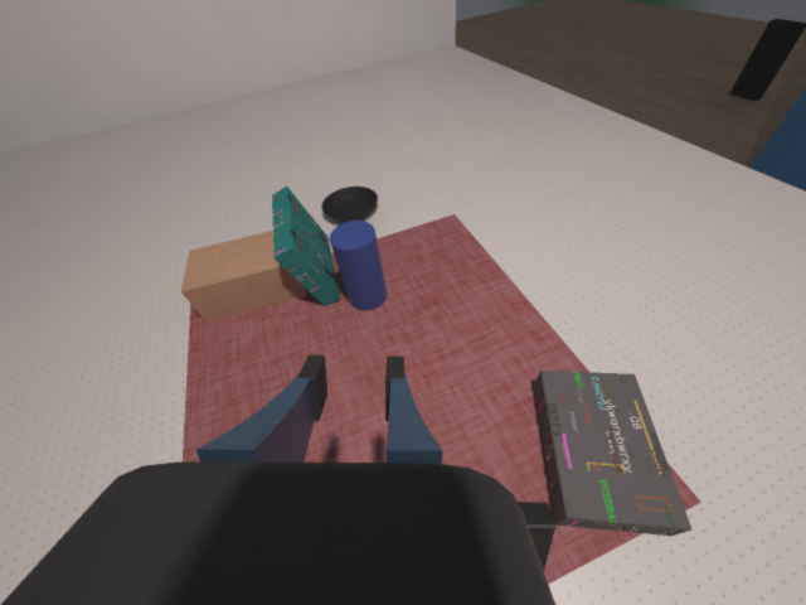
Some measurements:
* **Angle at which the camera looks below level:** 49 degrees
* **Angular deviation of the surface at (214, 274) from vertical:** 90 degrees
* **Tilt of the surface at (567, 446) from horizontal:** 0 degrees
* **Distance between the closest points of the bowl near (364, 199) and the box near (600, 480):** 29 centimetres
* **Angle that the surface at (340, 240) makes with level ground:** 1 degree
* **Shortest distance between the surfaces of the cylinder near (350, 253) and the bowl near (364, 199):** 10 centimetres
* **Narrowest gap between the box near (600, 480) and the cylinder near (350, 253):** 16 centimetres
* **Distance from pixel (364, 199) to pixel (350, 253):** 21 centimetres
